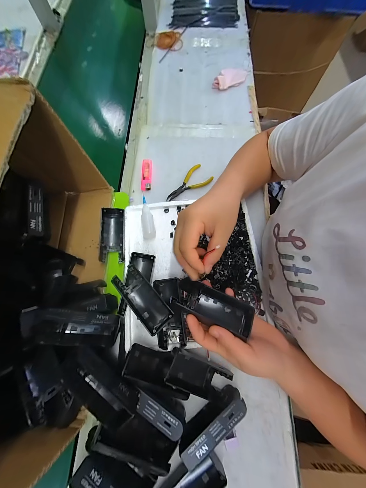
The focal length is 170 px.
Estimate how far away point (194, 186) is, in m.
0.388
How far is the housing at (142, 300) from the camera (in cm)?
27.8
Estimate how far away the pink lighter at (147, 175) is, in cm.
40.6
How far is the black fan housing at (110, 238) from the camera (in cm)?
34.2
